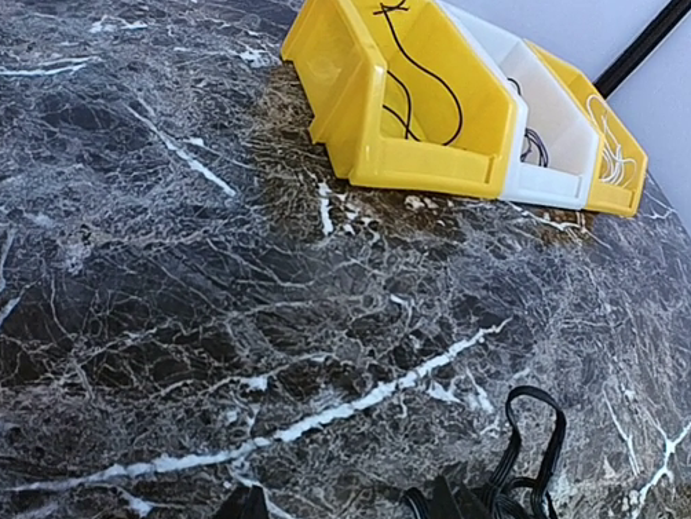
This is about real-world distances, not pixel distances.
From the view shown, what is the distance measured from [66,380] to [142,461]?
42 millimetres

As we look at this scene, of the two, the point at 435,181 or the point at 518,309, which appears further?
the point at 518,309

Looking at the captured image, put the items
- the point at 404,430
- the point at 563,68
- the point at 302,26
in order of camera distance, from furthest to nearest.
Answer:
the point at 563,68, the point at 302,26, the point at 404,430

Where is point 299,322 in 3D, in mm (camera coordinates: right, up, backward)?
(-21, -29, -218)

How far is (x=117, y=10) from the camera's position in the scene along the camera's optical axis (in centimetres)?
28.6

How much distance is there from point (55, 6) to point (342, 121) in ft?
0.747

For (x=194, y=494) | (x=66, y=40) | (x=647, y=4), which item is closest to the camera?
(x=194, y=494)

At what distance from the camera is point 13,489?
122 mm

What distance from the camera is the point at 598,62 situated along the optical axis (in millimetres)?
789

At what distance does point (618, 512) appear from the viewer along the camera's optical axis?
241 millimetres

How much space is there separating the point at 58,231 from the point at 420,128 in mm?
274

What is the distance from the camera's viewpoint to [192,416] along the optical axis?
0.170m

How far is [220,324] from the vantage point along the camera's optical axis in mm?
198

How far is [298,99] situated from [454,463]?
250mm

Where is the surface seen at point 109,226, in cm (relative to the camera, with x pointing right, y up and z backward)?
(-10.8, 1.5, -19.7)

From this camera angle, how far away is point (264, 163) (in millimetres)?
265

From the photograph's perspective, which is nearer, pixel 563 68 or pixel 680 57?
pixel 563 68

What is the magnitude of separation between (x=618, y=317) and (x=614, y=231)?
13.6 centimetres

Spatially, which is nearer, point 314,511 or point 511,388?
point 314,511

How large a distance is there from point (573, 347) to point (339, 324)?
0.186 m

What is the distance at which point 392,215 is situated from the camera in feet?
0.954

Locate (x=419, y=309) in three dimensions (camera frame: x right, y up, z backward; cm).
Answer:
(4.1, -2.7, -25.8)

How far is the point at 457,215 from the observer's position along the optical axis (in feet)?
1.068
